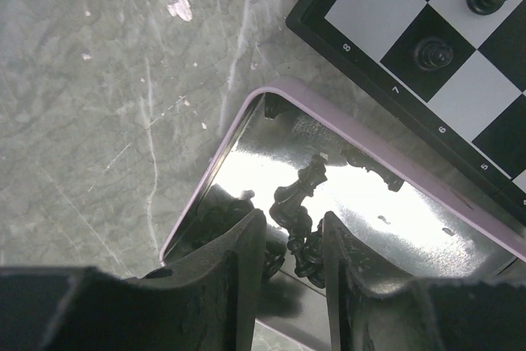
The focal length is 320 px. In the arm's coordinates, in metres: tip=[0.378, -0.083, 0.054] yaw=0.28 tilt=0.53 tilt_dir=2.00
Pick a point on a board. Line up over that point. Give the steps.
Board: pixel (513, 109)
Spot straight below the gripper: (302, 181)
Gap right in the image ≈ 0.104 m
Gap up in the image ≈ 0.047 m
Image right, in the arm's axes = (cos(yaw), sin(yaw)) = (cos(0.28), sin(0.28)) = (0.961, 0.276)
Image up, in the arm's axes = (-sin(yaw), cos(yaw)) = (-0.276, 0.961)
Move = gap right · image right + gap up · image up = 0.104 · (0.961, 0.276) + 0.047 · (-0.276, 0.961) = (0.087, 0.074) m
New position = tip + move = (0.378, -0.083) + (0.087, 0.074) = (0.465, -0.009) m
Length of the move = √(0.087² + 0.074²) = 0.114 m
Lined up before the move (within 0.02 m)? 0.114 ≥ 0.02, so no
